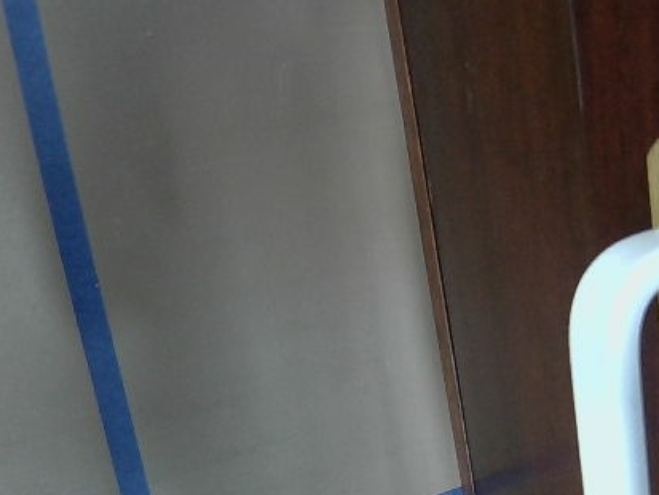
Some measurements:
1. Can you tell how far the white curved handle at pixel (608, 435) is from the camera, in centimeters?
approx. 14.0cm
2. The surface at (386, 144): how much farther than the drawer at pixel (511, 352), in centimeters?
approx. 4.3cm
3. Along the viewing direction, how far away is the surface at (321, 67), in centimeters?
approx. 28.1cm
4. Which of the surface at (359, 435) or the surface at (16, 206) is the shorter distance from the camera?
the surface at (16, 206)
5. Which lies at the greater depth: the surface at (605, 372) or the surface at (147, 217)?
the surface at (147, 217)
6. i need the depth for the surface at (611, 376)
Use centimeters.
approx. 13.8cm
7. What is the Euclidean distance between the drawer at pixel (511, 352) and the white curved handle at pixel (608, 435), in centimeters?
approx. 10.8cm
